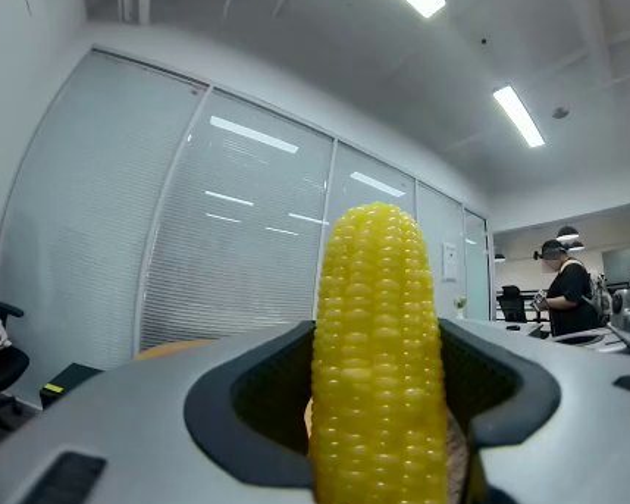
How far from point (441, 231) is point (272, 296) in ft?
6.83

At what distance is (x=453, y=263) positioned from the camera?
8.087 feet

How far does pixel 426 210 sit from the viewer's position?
7.508 ft

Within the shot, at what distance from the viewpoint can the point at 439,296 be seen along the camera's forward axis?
227.0 cm

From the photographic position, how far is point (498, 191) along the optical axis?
3.01 metres

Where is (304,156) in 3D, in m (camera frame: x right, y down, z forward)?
(-0.104, -0.747, 1.676)

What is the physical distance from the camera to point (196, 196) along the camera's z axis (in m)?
1.34

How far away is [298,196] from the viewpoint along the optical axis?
1.64 m

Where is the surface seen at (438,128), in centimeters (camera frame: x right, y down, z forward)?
(172.0, -178.3, 252.9)

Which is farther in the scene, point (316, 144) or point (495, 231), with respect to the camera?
point (495, 231)

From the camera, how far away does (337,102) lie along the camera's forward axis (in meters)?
1.84

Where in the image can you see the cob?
(376, 387)

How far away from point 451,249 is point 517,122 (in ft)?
5.69

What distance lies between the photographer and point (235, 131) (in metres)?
1.45

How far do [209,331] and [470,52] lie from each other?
3.44 metres

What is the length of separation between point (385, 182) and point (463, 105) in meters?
1.70

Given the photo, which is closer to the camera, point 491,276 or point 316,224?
point 316,224
